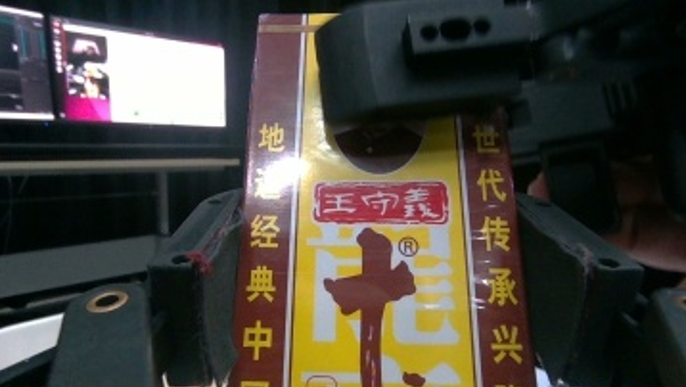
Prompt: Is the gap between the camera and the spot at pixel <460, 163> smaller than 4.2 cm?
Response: no

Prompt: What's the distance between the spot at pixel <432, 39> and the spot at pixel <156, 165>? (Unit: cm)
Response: I'd say 130.4 cm.

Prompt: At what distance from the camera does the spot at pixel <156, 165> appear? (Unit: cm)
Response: I'd estimate 124.9 cm.

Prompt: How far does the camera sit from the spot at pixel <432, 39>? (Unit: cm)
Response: Close to 8.4 cm.

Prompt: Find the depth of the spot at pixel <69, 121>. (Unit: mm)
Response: It's roughly 1446 mm from the lens.

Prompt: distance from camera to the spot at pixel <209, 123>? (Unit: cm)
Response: Estimated at 179.1 cm.

